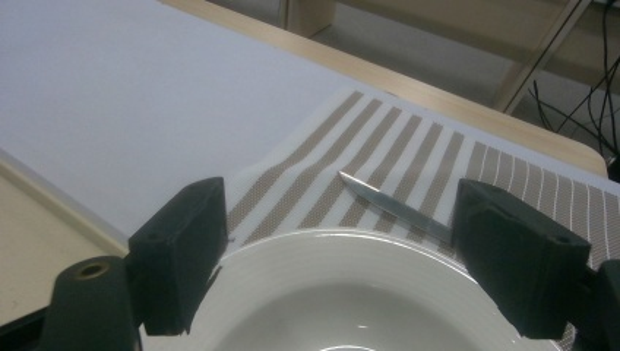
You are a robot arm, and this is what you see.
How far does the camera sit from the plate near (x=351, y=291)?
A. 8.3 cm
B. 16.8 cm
B.

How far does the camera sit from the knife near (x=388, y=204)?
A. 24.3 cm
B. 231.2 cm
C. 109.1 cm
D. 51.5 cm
A.

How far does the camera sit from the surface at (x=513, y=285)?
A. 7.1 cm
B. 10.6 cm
A.

